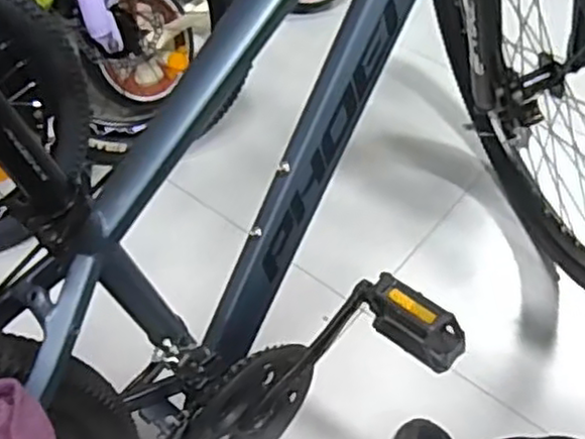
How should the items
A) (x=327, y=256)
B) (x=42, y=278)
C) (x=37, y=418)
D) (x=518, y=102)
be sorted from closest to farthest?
(x=37, y=418)
(x=42, y=278)
(x=518, y=102)
(x=327, y=256)

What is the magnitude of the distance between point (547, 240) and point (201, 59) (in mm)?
868

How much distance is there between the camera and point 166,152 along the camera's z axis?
49.3cm

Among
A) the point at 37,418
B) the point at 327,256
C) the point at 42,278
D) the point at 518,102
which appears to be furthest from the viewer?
the point at 327,256

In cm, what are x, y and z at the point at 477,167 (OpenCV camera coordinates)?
(32.6, -8.8, 134.6)

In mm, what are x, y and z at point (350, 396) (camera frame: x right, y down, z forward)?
(83, 257, 1002)

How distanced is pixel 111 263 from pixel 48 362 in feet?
0.286

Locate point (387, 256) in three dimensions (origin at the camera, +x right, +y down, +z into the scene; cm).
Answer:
(16.1, 6.9, 124.4)

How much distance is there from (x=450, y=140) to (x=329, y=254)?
34.7cm

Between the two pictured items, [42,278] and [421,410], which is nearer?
[42,278]

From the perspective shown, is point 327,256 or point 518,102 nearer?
point 518,102

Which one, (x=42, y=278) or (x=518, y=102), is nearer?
(x=42, y=278)

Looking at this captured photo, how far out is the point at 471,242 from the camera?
4.084 ft

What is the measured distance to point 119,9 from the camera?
1.119 m

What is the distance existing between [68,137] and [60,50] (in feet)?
0.428

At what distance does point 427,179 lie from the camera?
1.314 m

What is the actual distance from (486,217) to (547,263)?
0.122 meters

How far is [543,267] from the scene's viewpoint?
1.221 metres

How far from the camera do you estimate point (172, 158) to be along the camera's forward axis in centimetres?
49.6

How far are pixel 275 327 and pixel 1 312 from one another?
0.598 m

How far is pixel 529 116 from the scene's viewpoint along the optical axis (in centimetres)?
97.0

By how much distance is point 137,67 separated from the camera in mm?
1232

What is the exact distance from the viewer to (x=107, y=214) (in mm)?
473
